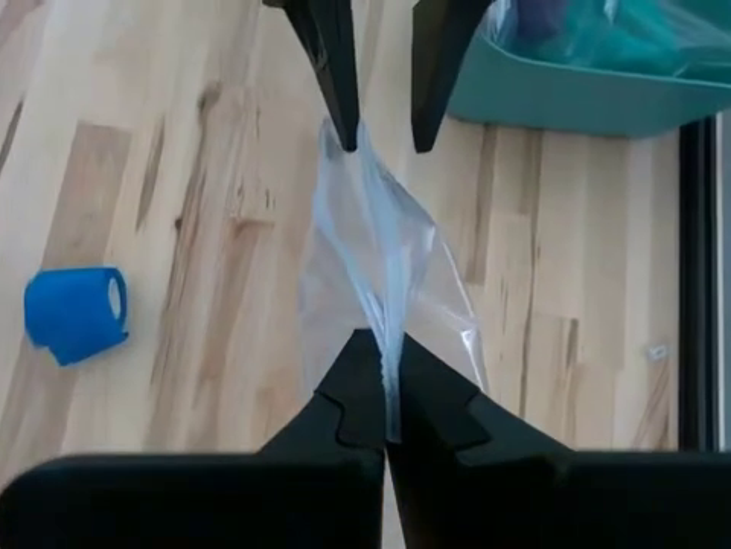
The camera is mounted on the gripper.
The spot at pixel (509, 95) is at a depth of 0.388 m.
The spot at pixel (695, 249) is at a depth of 0.462 m.
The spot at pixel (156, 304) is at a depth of 0.372 m.
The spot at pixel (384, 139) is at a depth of 0.435 m.
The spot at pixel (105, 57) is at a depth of 0.398 m.
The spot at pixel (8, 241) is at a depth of 0.357 m.
